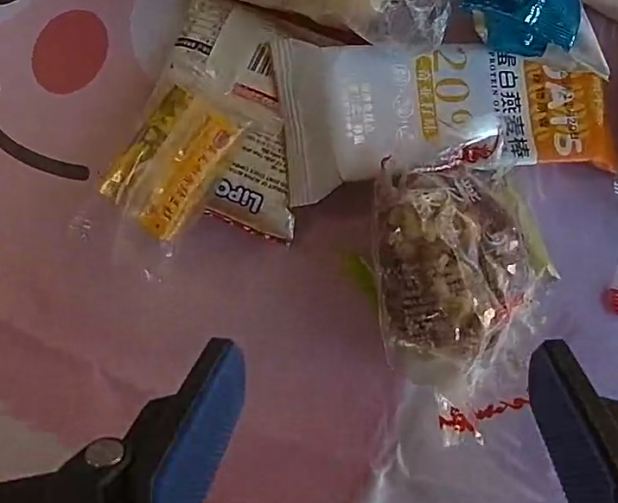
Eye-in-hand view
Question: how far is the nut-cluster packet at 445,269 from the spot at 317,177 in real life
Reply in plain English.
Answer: The distance is about 50 millimetres.

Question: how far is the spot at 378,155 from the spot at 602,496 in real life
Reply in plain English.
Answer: The distance is about 119 millimetres.

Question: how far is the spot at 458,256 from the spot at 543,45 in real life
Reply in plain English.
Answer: The distance is about 70 millimetres.

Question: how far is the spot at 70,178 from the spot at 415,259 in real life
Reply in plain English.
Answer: The distance is about 130 millimetres.

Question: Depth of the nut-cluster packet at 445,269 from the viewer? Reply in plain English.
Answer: The nut-cluster packet at 445,269 sits about 145 millimetres away.

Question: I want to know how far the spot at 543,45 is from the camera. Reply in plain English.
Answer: Somewhere near 142 millimetres.

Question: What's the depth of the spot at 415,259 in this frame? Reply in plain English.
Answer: Estimated at 146 millimetres.

